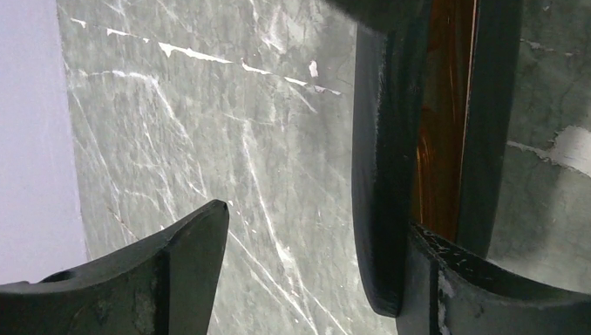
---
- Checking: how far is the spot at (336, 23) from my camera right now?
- 184mm
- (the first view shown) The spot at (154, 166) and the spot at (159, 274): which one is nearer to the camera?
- the spot at (159, 274)
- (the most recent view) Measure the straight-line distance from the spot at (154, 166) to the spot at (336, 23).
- 251mm
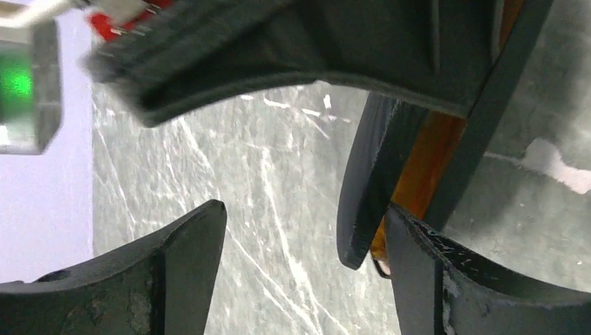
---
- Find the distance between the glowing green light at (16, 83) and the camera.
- 116mm
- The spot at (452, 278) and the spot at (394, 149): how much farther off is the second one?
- 61mm
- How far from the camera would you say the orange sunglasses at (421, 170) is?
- 146mm
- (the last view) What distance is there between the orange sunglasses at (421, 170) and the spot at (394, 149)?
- 19mm
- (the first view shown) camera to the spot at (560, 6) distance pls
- 117mm
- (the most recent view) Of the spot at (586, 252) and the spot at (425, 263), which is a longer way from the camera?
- the spot at (586, 252)
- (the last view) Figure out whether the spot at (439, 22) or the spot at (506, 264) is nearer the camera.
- the spot at (439, 22)
